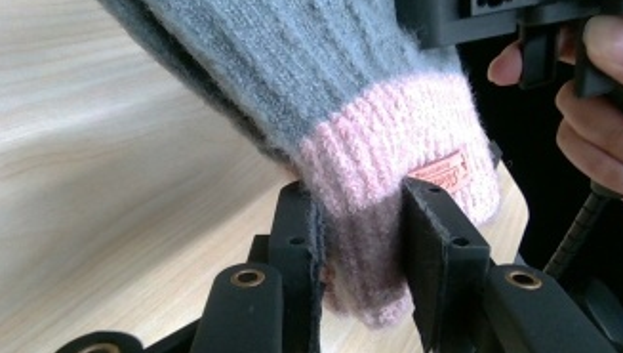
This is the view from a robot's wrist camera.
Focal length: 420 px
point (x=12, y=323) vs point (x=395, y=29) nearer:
Point (x=395, y=29)
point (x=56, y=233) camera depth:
16.7 centimetres
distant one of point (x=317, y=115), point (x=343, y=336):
Point (x=343, y=336)
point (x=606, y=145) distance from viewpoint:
16.9 centimetres
